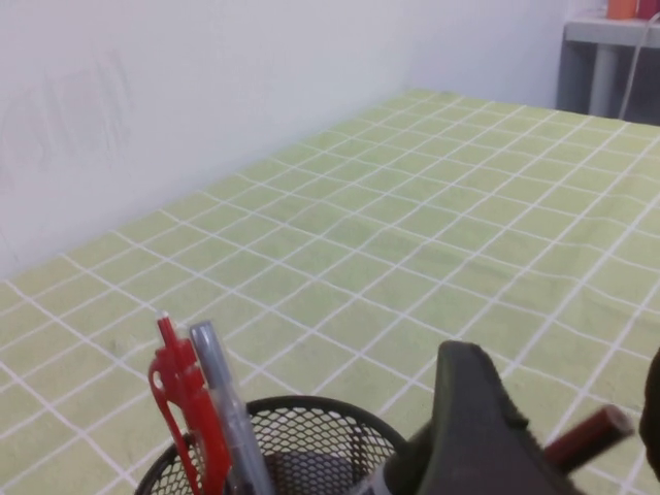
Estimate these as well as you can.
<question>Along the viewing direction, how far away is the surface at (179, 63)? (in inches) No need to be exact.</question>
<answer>23 inches</answer>
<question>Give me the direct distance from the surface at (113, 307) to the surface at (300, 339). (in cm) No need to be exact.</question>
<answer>15 centimetres</answer>
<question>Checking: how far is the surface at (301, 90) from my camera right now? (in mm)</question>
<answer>701 millimetres</answer>
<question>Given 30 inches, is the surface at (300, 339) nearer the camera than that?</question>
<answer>yep</answer>
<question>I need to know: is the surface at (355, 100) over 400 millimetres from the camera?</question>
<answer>yep</answer>
